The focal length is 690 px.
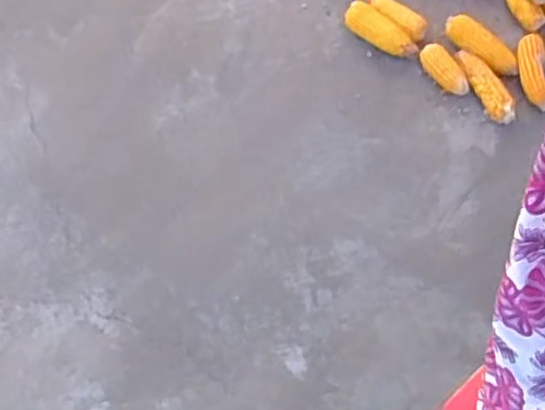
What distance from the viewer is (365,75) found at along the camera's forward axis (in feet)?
5.091

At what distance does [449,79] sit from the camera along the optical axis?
1500mm

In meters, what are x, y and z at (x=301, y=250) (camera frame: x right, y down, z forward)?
(0.060, 0.092, 1.361)

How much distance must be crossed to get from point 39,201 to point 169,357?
0.446m

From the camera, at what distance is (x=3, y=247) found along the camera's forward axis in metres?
1.451

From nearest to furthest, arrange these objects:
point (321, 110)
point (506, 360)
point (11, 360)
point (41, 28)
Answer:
point (506, 360)
point (11, 360)
point (321, 110)
point (41, 28)

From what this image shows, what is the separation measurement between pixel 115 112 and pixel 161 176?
7.26 inches

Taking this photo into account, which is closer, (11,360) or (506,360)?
(506,360)

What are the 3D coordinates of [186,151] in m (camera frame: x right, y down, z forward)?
(-0.179, -0.109, 1.508)

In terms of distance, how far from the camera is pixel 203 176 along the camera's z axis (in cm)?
147.6

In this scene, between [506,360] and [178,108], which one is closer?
[506,360]

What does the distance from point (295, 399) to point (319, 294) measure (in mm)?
208

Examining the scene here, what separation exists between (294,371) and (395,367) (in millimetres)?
190

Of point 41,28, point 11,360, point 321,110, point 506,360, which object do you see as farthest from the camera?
point 41,28

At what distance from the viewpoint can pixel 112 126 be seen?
5.028 ft

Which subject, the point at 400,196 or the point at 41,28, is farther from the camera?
the point at 41,28

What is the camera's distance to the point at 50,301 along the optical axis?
138.5cm

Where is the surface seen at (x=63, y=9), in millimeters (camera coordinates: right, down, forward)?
(-482, -448, 1736)

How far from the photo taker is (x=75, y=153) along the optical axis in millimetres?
1510

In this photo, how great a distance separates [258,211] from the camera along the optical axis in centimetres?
142.2

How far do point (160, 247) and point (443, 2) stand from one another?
869 millimetres

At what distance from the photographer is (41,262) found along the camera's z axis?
1.425m

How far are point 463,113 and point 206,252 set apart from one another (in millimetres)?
621
